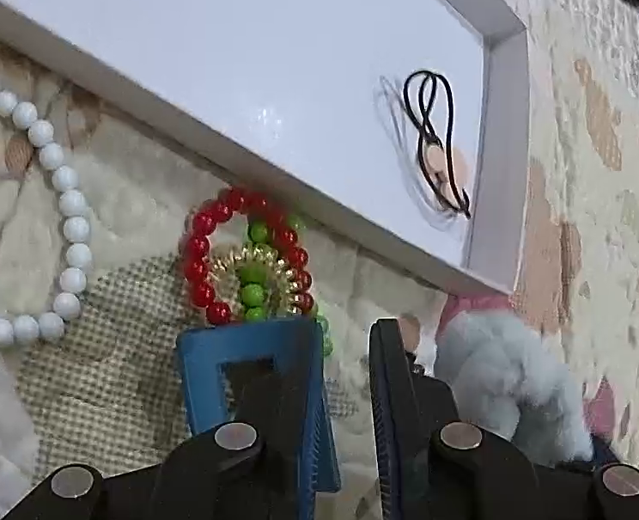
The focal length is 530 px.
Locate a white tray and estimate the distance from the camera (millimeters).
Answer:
[508,130], 319 millimeters

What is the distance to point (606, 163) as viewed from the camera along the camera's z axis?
17.83 inches

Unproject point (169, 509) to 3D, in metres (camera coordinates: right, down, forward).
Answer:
(-0.021, 0.035, 0.066)

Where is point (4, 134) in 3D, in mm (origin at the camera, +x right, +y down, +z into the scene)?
(-115, -43, 163)

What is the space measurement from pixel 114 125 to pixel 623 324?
16.71 inches

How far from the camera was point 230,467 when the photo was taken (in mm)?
75

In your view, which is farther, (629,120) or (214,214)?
(629,120)

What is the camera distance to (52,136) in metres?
0.17

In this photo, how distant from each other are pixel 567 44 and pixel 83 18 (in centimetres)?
45.5

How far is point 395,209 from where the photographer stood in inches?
10.62

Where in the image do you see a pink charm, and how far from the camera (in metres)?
(434, 148), 0.287 metres

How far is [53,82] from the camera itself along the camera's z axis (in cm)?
17.5

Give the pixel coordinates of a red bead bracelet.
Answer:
(212,250)

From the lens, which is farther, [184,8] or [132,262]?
[184,8]

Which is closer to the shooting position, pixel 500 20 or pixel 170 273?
pixel 170 273

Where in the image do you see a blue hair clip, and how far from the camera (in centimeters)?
[203,364], 17.2 centimeters

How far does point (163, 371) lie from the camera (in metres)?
0.19

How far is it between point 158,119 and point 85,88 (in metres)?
0.03

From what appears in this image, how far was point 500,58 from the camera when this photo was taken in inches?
13.72

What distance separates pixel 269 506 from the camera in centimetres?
7.2

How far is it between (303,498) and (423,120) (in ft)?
0.81
